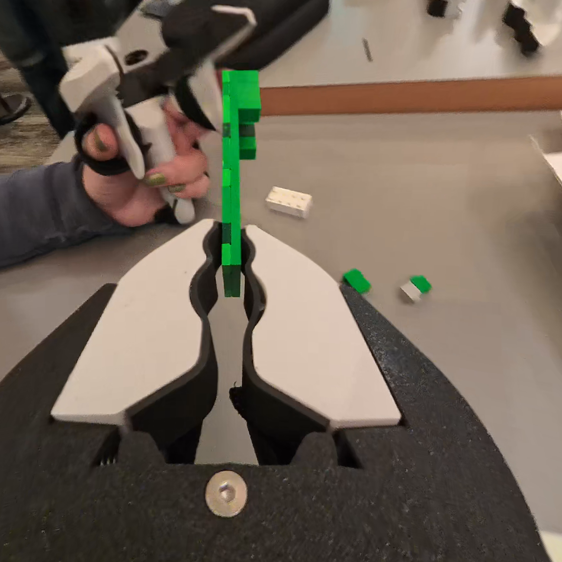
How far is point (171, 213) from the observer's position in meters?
0.277

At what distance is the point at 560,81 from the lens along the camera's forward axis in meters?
0.288

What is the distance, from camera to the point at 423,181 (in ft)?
0.934

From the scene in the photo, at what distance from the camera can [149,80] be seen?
211mm

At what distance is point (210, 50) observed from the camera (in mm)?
169

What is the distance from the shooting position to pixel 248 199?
0.293 meters

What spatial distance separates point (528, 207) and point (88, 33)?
0.329m

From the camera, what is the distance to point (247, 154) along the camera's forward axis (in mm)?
156

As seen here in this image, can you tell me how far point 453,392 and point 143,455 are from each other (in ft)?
0.193

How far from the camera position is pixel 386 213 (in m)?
0.272

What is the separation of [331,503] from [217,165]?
30.9cm

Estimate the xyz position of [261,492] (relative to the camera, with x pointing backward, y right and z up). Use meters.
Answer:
(-0.052, -0.004, -0.030)

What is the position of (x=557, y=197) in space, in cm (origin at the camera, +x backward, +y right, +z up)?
(-26.7, 18.4, 6.0)

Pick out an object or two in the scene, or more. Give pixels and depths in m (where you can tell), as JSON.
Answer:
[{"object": "white brick", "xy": [289, 201], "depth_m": 0.272}, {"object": "green brick", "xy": [356, 280]}, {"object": "build", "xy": [235, 161], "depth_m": 0.129}]
